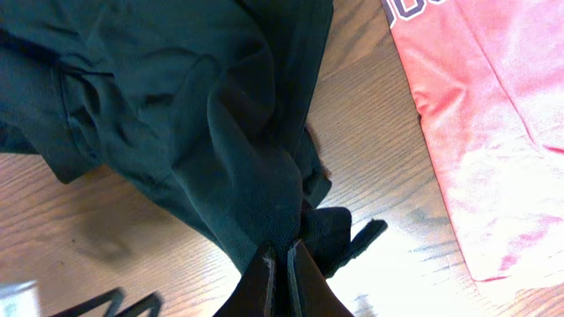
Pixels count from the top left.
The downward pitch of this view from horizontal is 80 degrees.
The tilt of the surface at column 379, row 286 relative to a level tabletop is 0 degrees.
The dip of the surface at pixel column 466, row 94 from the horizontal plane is 2 degrees.
